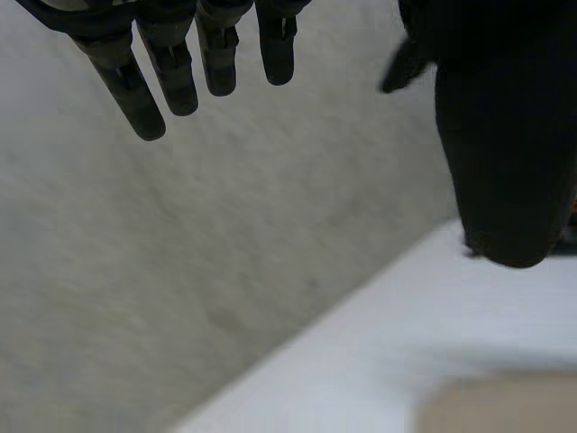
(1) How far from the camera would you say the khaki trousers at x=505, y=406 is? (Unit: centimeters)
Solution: 31.8 centimeters
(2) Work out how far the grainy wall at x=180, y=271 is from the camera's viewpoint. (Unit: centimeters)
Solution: 59.9 centimeters
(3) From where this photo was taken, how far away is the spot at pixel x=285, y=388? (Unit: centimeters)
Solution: 55.7 centimeters
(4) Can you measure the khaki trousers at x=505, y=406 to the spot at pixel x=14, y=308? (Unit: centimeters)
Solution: 61.0 centimeters
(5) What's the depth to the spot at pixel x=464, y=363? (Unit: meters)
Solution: 0.401 meters
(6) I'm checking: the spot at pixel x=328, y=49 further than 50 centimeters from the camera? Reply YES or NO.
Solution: YES
